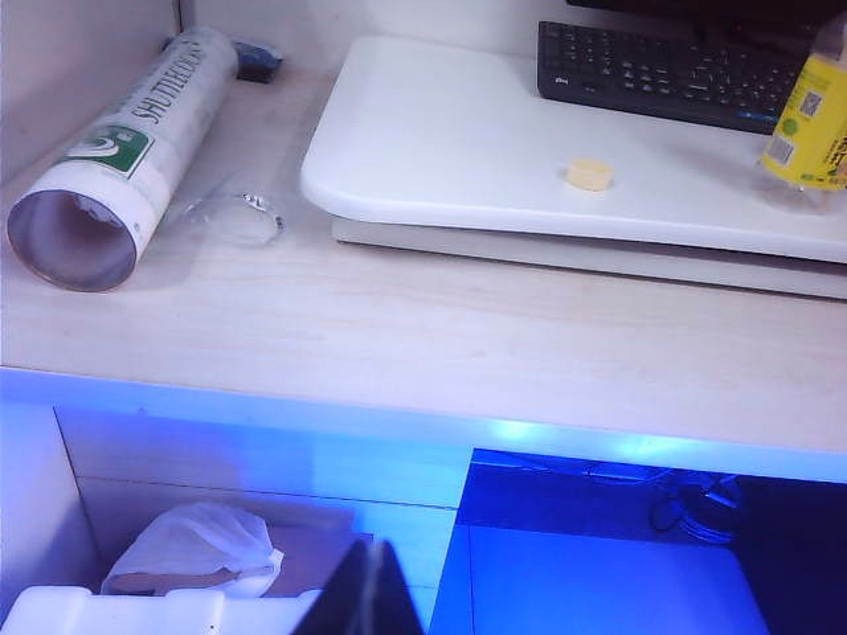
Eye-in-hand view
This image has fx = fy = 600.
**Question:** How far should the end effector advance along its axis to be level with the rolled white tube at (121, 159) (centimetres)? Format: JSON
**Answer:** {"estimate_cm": 31.2}

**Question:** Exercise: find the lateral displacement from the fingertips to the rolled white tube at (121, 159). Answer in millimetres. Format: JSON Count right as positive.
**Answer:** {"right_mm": -189}

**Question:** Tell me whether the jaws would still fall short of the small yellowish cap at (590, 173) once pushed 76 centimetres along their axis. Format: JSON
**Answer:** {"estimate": false}

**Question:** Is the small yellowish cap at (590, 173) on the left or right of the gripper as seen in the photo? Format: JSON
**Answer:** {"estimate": "right"}

